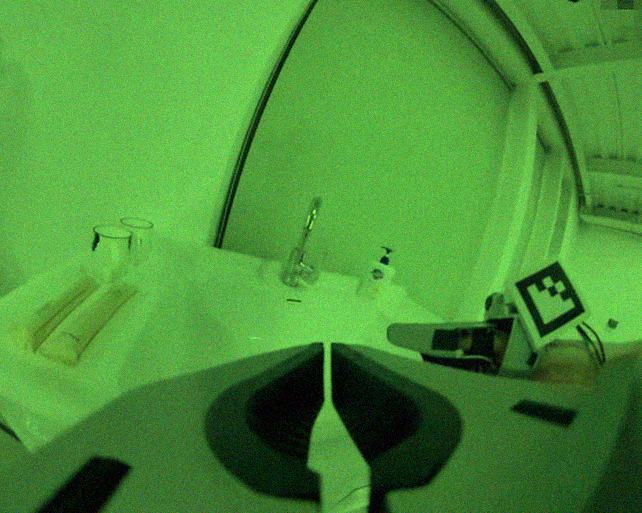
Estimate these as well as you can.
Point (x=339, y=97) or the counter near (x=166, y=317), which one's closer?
The counter near (x=166, y=317).
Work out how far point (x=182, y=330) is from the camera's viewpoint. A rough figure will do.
0.35 m.
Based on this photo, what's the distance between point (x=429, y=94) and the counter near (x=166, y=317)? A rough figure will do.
1.34 m.
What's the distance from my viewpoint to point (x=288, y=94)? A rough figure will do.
0.62 m.
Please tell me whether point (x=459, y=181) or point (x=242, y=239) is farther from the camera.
Point (x=459, y=181).
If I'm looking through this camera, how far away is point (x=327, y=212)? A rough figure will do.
0.79 m.
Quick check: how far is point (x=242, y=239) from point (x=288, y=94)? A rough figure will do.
0.56 m.
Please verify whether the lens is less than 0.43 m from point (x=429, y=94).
No.
